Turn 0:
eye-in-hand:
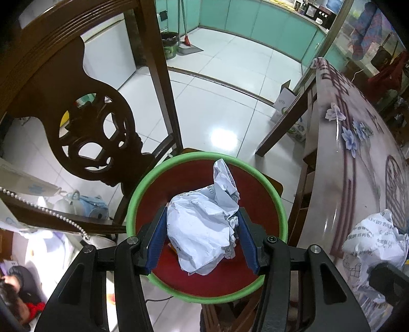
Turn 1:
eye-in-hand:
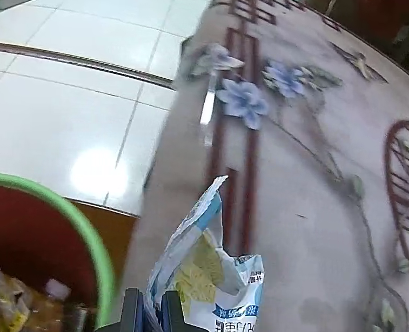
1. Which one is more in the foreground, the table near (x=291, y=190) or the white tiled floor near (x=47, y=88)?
The table.
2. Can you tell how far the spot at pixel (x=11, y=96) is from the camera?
111.4 centimetres.
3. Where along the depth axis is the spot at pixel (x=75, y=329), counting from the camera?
35.3 centimetres.
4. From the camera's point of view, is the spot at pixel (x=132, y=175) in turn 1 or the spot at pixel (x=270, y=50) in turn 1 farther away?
The spot at pixel (x=132, y=175) in turn 1.
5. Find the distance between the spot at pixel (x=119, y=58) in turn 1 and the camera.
142.6 centimetres.
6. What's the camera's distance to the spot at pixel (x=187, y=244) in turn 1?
13.2 centimetres.
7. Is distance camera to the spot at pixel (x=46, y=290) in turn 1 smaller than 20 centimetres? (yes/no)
No.
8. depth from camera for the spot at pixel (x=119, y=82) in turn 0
113.2 centimetres.
